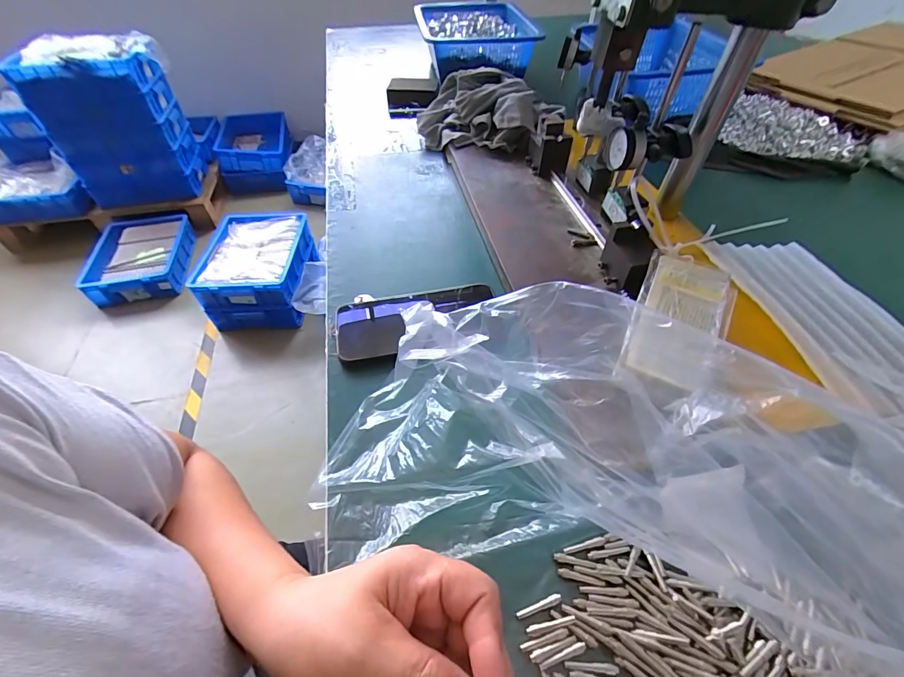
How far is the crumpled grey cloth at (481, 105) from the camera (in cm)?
63.7
